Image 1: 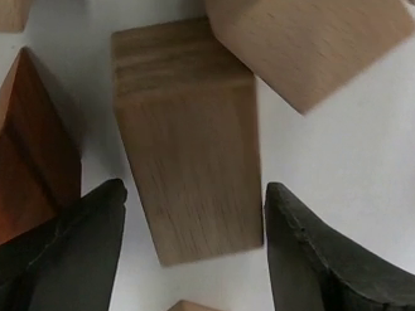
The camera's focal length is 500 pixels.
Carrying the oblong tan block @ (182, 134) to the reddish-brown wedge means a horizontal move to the left in the frame.
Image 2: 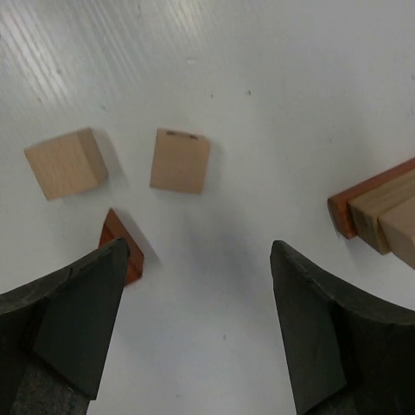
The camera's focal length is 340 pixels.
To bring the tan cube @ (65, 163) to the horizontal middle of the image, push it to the right.
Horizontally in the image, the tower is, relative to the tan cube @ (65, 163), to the right.
